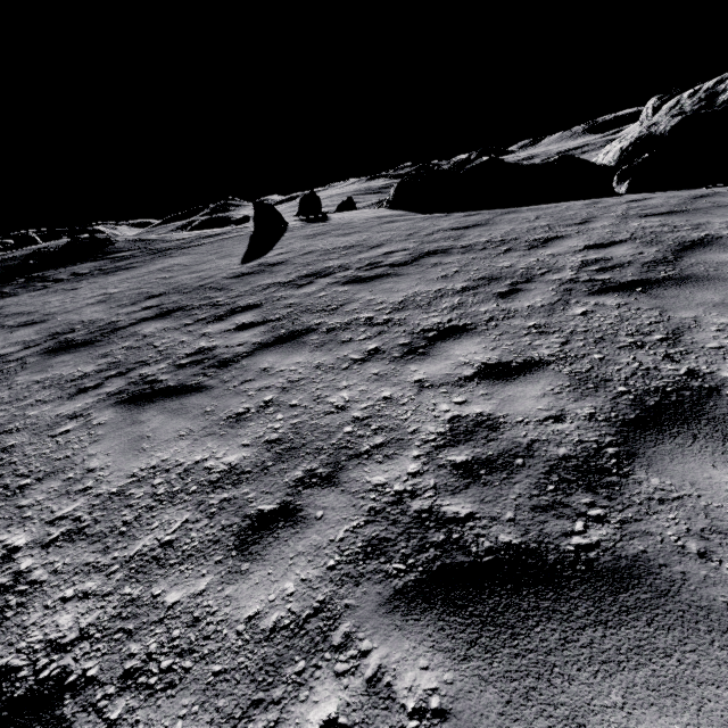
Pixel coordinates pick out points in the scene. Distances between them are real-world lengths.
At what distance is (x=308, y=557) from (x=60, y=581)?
5.23ft

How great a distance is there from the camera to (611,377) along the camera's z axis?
290 cm

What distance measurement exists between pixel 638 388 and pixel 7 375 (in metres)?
8.77

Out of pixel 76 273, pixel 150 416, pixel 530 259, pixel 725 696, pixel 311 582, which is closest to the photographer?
pixel 725 696

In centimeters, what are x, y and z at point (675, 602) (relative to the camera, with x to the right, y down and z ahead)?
(129, 99, 151)

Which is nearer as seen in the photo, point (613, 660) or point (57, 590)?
point (613, 660)

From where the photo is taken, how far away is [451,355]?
372cm

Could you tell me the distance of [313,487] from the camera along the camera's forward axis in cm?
250

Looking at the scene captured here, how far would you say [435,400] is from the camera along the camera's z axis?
309 cm

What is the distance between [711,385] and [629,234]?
4.59 meters

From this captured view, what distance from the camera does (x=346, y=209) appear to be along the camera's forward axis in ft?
106

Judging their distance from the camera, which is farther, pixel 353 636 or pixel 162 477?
pixel 162 477

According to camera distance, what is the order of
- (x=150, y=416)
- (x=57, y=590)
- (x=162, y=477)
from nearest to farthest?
(x=57, y=590), (x=162, y=477), (x=150, y=416)

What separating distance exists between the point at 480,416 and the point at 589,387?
898mm

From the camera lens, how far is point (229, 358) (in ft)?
15.9

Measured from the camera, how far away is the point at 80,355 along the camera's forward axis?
6301 mm

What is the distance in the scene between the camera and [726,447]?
212cm

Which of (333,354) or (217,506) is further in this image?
(333,354)

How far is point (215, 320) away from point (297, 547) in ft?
17.3

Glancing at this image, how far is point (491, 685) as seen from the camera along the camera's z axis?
4.60 feet

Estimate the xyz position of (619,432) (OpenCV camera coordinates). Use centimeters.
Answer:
(167, 45, 238)

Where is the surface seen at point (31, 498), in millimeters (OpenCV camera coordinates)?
(-2780, 1126, 3041)

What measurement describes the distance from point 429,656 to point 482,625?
27cm
